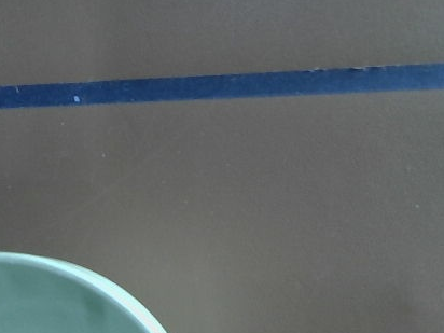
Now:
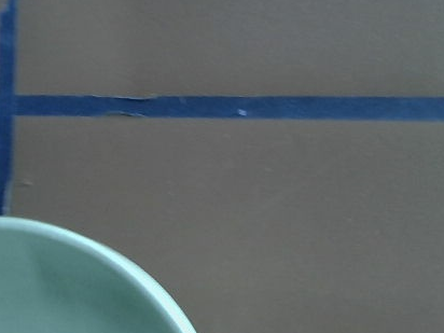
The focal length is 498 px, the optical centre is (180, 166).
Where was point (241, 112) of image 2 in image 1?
[76, 99]
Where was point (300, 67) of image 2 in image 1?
[131, 49]
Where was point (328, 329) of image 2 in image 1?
[170, 315]
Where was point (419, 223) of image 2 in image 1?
[255, 201]
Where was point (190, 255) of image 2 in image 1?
[31, 249]
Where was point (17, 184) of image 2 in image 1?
out of view
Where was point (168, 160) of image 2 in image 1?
[5, 151]
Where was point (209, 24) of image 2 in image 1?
[41, 10]
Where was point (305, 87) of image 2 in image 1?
[137, 70]
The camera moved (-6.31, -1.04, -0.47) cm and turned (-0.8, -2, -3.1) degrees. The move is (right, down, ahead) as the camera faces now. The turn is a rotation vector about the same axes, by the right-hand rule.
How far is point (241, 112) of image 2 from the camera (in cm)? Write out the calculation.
Match in image 1: (76, 99)
Lens distortion: small
With the camera's turn undone = (76, 99) rotated by (0.8, 2, 3.1) degrees = (98, 87)
Shift in x = 98 − 241 = -143 px
Pixels from centre = 98 − 180 = -82 px
Depth = (focal length × move right − pixels from centre × move ahead) / shift = (498 × (-6.31) − (-82) × (-0.47)) / (-143) = (-3142.38 − 38.54) / (-143) = -3180.92 / (-143) = 22.2 cm
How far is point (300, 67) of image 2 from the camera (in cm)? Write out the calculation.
Match in image 1: (131, 49)
Lens distortion: small
With the camera's turn undone = (131, 49) rotated by (0.8, 2, 3.1) degrees = (155, 40)
Shift in x = 155 − 300 = -145 px
Pixels from centre = 155 − 180 = -25 px
Depth = (focal length × move right − pixels from centre × move ahead) / shift = (498 × (-6.31) − (-25) × (-0.47)) / (-145) = (-3142.38 − 11.75) / (-145) = -3154.13 / (-145) = 21.8 cm
